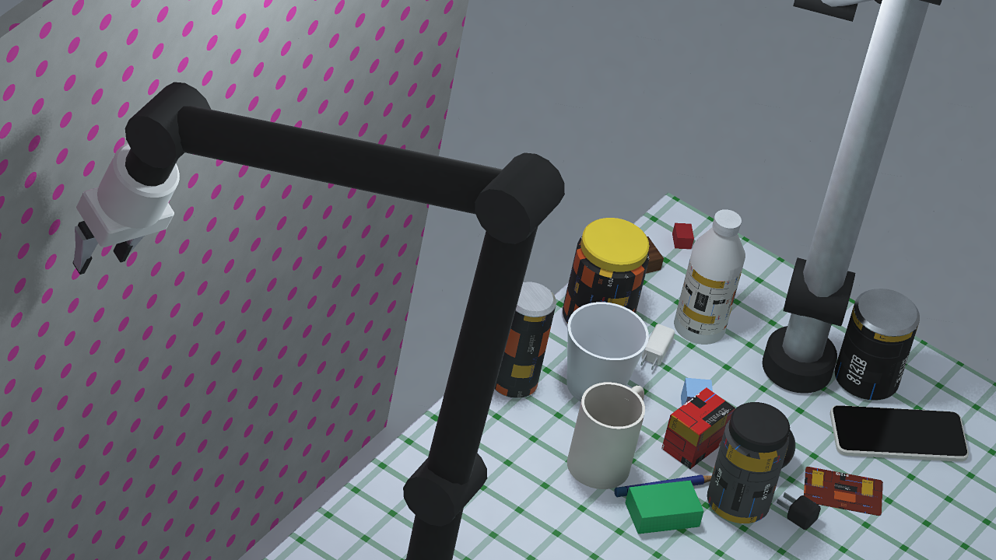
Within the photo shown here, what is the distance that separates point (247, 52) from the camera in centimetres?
425.5

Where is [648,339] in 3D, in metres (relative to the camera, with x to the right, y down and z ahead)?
(0.167, 0.066, 4.445)

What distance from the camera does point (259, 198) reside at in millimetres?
4478

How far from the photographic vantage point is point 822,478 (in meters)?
4.35

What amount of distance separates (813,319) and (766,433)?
0.723 feet

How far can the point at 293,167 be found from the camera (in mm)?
3830

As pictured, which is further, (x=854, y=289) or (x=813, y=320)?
(x=854, y=289)

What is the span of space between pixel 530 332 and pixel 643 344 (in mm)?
134

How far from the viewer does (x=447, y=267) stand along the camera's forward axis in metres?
5.43

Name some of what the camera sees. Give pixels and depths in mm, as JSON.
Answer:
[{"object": "jar", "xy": [608, 266], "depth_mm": 4378}, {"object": "can", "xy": [527, 341], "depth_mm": 4306}]

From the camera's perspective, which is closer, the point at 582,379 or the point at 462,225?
the point at 582,379

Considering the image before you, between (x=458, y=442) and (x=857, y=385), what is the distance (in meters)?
0.67

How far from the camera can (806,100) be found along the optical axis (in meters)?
5.80

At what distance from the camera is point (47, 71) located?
12.766 ft

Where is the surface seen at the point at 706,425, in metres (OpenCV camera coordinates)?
(0.224, 0.157, 4.308)

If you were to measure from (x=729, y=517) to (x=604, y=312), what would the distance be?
0.28 meters

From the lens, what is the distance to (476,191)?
372.6 centimetres

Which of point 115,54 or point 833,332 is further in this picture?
point 833,332
